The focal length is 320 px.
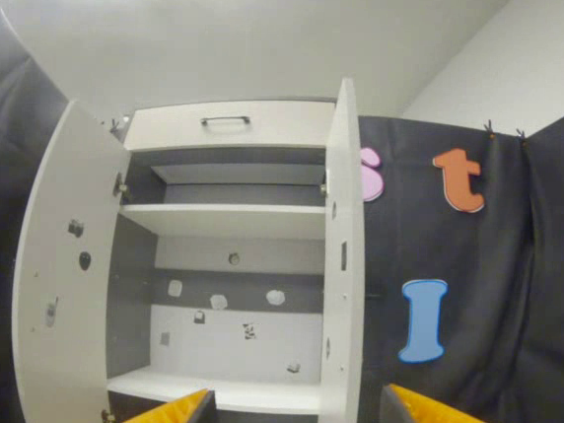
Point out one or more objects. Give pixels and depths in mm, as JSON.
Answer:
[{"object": "shoe cabinet", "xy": [228, 293], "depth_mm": 597}]

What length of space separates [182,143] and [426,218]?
1.769ft

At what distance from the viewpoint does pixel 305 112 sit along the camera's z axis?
602 millimetres

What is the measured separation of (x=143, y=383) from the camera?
437 millimetres

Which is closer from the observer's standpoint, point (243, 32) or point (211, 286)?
point (211, 286)

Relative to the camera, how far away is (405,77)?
1713mm

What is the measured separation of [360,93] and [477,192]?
1.49m

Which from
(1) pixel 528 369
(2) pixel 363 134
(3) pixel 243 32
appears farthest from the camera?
(3) pixel 243 32

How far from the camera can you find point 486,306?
1.813ft

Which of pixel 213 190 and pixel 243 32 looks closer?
pixel 213 190

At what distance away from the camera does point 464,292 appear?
1.910 feet

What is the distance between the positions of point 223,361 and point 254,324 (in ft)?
0.36

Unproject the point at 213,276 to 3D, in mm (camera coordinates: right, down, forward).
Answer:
(-138, 145, 608)

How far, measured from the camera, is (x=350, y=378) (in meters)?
0.20

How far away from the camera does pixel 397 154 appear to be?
724 mm

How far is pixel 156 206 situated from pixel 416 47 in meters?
1.71

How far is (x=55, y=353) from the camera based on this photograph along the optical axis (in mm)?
290

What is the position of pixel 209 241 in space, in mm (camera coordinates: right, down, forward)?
(-149, 66, 632)
